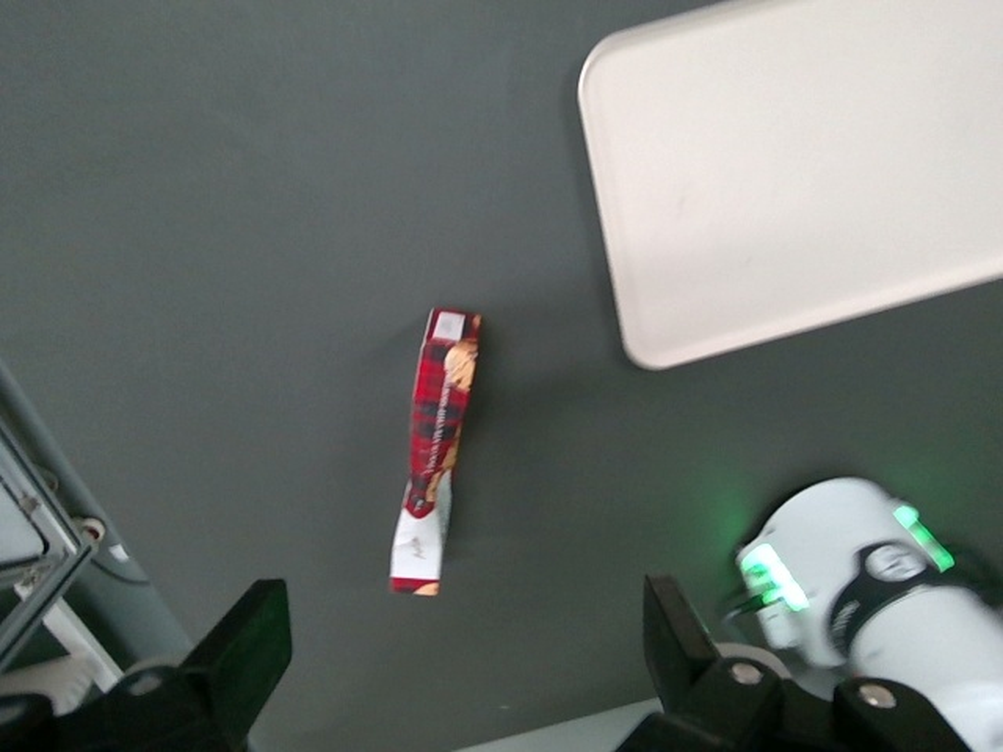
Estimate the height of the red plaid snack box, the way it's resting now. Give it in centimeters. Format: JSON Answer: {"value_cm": 9.2}
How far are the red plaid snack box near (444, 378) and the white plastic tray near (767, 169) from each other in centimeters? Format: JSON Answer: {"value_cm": 31.0}
